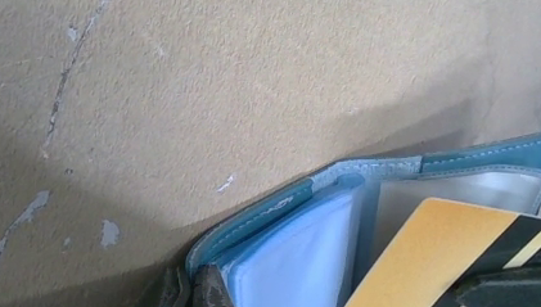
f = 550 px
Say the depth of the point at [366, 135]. 19.5 centimeters
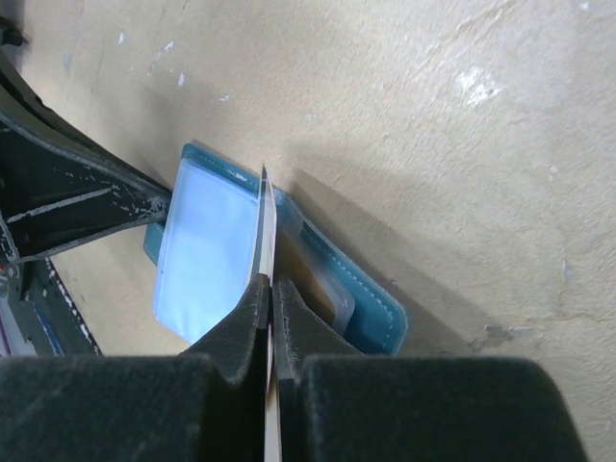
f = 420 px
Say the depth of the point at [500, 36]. 12.3 centimeters
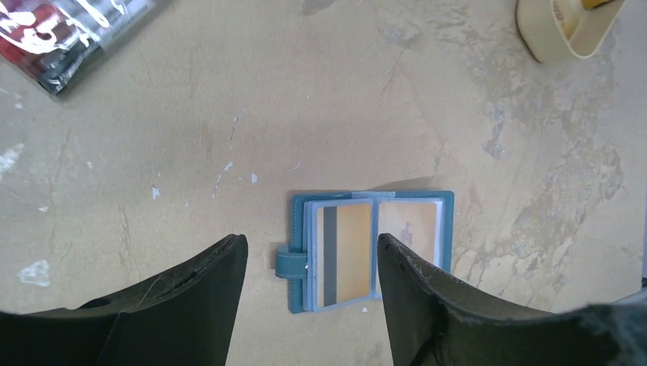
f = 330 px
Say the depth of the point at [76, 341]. 4.7 centimeters
